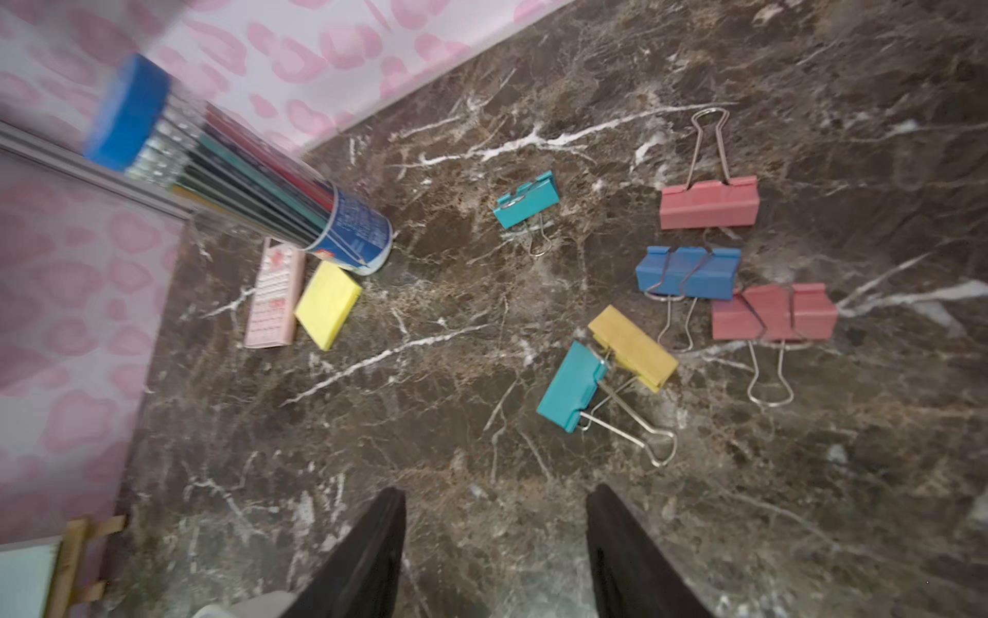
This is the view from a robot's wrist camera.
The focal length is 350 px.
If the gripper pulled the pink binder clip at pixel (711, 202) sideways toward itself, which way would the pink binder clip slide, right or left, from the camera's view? left
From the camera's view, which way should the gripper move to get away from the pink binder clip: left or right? left
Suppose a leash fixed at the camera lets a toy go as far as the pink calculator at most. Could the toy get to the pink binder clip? yes
